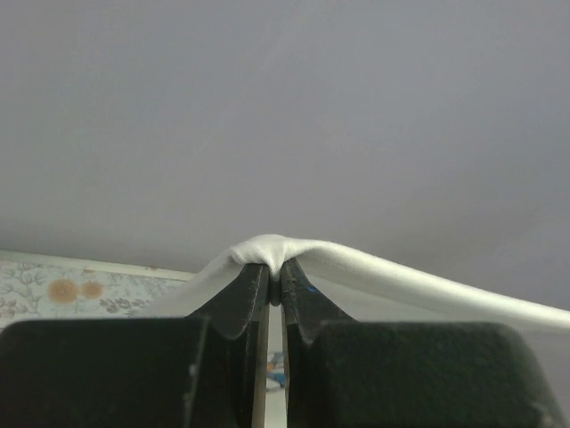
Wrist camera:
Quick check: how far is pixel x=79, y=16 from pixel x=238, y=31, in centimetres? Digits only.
12.9
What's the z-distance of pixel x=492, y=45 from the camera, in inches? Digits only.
14.7
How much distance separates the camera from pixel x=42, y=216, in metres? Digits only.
0.479
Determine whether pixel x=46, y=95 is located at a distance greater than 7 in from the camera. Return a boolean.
True
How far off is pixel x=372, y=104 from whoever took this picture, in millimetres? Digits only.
419
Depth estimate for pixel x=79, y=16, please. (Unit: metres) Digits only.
0.279
